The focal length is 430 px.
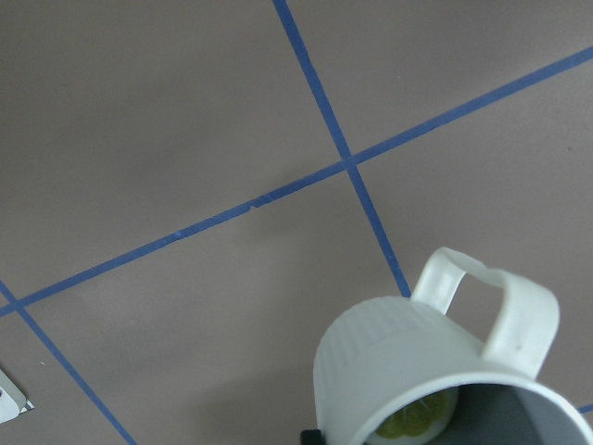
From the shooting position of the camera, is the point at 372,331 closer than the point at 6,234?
Yes

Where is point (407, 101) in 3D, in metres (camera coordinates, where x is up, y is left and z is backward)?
(0.108, -0.097, -0.378)

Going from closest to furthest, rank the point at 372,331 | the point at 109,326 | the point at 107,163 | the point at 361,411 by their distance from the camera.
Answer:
the point at 361,411 → the point at 372,331 → the point at 107,163 → the point at 109,326

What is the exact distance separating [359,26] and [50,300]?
0.427m

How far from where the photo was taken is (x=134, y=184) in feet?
1.375

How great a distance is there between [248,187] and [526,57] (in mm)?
267

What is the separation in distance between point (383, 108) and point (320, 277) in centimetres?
18.0

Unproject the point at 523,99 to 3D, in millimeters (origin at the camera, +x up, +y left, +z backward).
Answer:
(108, -197, -374)

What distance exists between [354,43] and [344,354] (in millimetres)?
278

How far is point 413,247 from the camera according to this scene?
43.3 cm

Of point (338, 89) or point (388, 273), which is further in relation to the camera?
point (388, 273)

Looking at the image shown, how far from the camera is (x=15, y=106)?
0.394m

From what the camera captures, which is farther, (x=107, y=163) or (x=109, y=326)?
(x=109, y=326)

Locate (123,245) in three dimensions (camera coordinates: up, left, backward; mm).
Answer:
(-22, 179, -445)

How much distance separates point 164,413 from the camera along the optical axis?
0.534 meters

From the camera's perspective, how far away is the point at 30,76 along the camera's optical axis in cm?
38.3

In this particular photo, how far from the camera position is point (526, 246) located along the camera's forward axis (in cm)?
42.7

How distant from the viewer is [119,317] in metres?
0.481

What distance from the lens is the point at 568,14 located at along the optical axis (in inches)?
13.63

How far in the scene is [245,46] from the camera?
0.366 meters

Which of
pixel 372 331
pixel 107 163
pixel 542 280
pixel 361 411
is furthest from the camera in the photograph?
pixel 542 280

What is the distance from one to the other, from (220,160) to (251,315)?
17.5 cm

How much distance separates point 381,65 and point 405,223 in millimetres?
150
